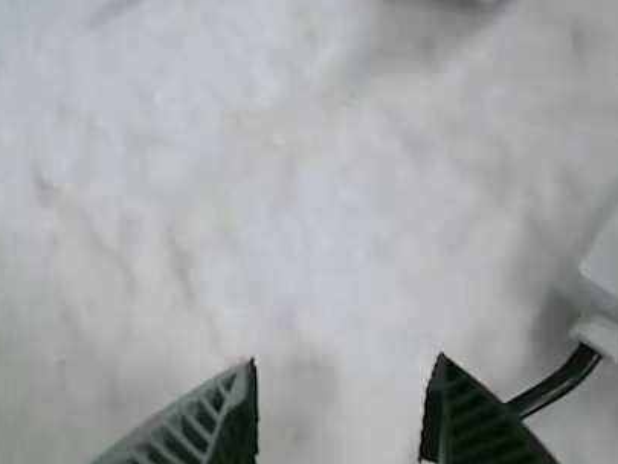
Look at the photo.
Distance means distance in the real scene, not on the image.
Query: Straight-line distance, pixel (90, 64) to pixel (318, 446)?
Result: 5.3 inches
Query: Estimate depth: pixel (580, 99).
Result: 6.8 inches
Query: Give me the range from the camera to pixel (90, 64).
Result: 8.4 inches
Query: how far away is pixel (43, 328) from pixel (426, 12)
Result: 5.4 inches
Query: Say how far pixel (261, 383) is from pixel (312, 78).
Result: 3.3 inches
